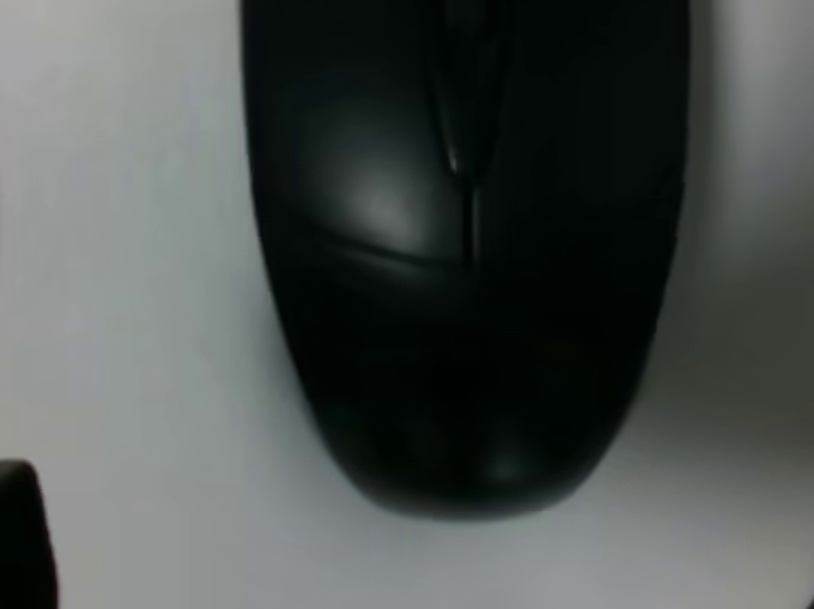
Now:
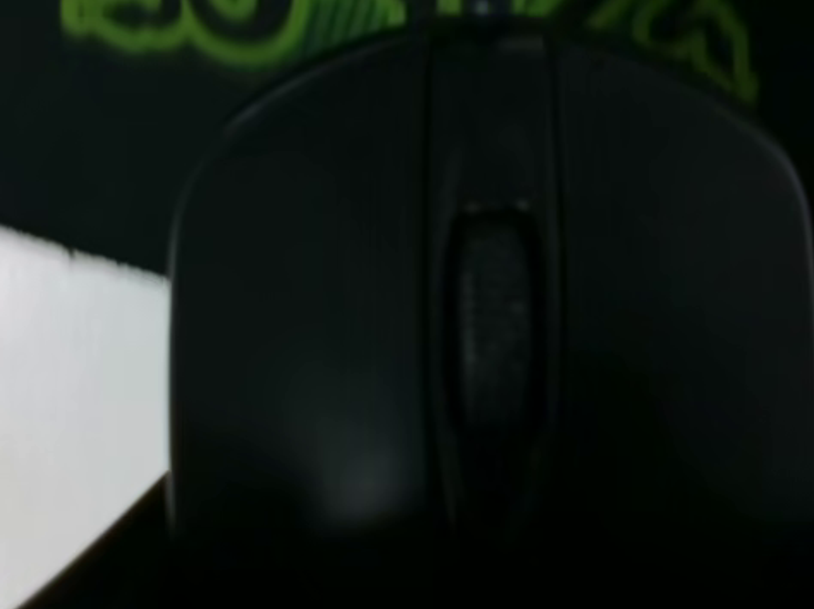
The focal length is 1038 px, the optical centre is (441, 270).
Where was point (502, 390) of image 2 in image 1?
moved
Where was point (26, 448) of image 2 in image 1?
out of view
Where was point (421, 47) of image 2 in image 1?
moved
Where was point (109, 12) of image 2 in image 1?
out of view
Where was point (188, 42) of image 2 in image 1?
out of view
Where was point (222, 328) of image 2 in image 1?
moved
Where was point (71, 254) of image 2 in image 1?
out of view
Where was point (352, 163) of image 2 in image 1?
moved
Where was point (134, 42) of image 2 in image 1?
out of view
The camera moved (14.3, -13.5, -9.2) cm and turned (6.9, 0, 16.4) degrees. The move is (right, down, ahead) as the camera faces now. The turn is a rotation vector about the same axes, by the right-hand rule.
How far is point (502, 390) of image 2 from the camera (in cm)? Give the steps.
Same point in image 1: it moved, so can't triangulate
Depth by eye ≈ 8.0 cm
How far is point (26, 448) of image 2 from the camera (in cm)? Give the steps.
Same point in image 1: out of view, so can't triangulate
Depth by eye ≈ 24.9 cm
